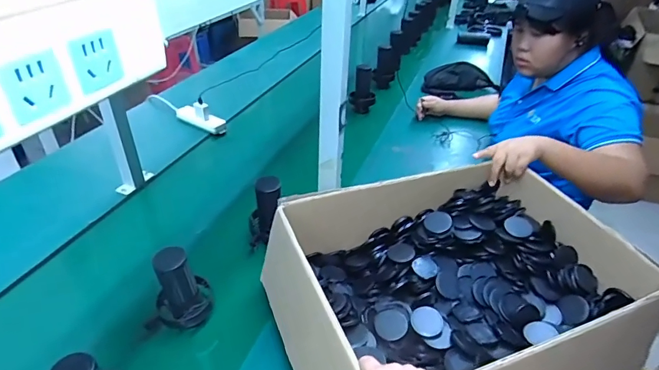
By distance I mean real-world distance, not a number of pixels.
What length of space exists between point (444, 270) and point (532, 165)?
286 millimetres

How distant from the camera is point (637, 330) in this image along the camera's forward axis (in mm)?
702

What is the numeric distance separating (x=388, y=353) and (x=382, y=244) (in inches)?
9.34

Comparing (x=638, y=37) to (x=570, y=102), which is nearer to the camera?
(x=570, y=102)

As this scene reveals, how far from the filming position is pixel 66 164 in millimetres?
1168

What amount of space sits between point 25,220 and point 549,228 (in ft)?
4.388

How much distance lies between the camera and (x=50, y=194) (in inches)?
46.04

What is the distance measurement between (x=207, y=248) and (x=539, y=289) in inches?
26.69

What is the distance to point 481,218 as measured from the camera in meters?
0.804

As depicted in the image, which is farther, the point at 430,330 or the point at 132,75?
the point at 430,330

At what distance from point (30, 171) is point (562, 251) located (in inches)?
53.34

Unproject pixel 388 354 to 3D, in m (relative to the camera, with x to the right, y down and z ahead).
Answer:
(0.090, 0.257, 0.619)

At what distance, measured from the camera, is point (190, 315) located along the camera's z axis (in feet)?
2.401

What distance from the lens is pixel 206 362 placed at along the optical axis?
793mm

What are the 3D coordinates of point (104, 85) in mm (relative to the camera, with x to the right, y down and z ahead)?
(-144, -64, 261)

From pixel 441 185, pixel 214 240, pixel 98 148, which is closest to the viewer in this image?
pixel 441 185

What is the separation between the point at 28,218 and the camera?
1.161m

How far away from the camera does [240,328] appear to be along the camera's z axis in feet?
2.957

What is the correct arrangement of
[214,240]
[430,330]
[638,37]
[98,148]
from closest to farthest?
[430,330], [214,240], [98,148], [638,37]

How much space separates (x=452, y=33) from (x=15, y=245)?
7.275ft

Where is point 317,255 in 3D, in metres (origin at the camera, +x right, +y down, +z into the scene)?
(-0.024, 0.140, 0.805)

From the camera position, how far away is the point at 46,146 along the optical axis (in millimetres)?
1727

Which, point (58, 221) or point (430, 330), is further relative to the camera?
point (58, 221)
